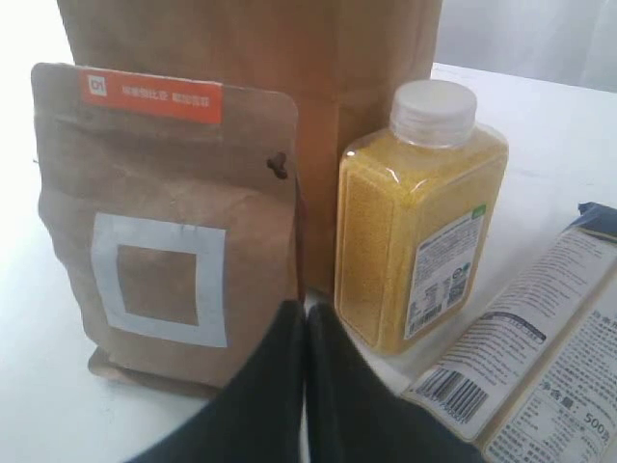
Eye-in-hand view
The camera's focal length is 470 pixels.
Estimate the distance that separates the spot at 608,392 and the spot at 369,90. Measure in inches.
8.1
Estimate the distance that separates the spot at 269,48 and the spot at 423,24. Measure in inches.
4.3
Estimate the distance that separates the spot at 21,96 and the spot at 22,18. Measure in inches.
15.2
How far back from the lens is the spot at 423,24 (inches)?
12.2
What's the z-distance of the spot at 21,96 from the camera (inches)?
24.5
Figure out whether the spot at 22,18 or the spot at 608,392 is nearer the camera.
spot at 608,392
